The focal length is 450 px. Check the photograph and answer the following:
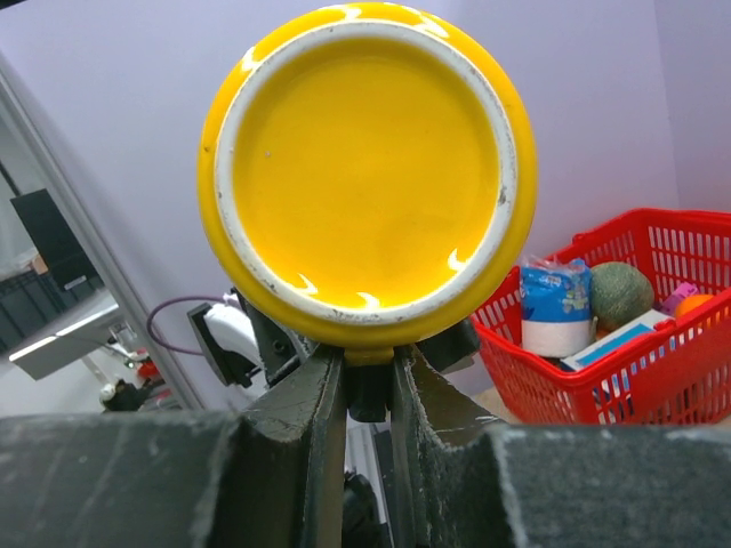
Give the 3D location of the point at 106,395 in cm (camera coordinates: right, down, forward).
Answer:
(-95.6, 40.9, 158.8)

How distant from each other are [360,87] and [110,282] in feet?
2.684

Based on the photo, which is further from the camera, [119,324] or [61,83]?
[119,324]

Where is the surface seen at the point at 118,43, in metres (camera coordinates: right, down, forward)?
(-0.398, -0.368, 0.689)

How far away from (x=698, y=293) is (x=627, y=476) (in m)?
0.867

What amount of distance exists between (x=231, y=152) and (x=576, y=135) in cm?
85.6

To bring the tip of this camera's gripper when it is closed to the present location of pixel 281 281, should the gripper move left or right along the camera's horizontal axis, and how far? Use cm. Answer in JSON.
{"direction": "left", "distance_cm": 2.0}

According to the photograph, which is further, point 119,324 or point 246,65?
point 119,324

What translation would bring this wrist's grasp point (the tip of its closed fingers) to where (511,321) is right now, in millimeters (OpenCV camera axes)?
(253, 56, 677)

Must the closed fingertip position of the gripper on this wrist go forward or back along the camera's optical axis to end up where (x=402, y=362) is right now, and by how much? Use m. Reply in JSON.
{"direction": "back", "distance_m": 0.041}

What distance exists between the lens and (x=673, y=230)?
805 mm

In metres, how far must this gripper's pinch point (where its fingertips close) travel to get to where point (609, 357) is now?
0.468

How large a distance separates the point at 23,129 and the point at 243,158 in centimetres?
81.2

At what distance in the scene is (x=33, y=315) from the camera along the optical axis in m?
2.682

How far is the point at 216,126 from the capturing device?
100 millimetres

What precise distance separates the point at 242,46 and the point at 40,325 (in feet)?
9.153

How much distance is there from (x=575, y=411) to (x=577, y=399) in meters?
0.027

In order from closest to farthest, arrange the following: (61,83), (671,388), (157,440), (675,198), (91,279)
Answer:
(157,440) → (671,388) → (61,83) → (675,198) → (91,279)

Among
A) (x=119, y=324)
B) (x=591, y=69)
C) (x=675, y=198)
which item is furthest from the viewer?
(x=119, y=324)

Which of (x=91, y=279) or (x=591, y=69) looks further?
(x=91, y=279)

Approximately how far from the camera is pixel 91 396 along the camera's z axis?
66.85 inches

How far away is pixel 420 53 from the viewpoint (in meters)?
0.100

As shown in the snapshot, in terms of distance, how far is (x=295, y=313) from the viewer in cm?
10.5

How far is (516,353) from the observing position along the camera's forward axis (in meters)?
0.599

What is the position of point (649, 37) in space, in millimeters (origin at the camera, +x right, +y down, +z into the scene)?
(484, -430, 782)

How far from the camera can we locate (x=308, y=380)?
9.6 centimetres

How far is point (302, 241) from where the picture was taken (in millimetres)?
106
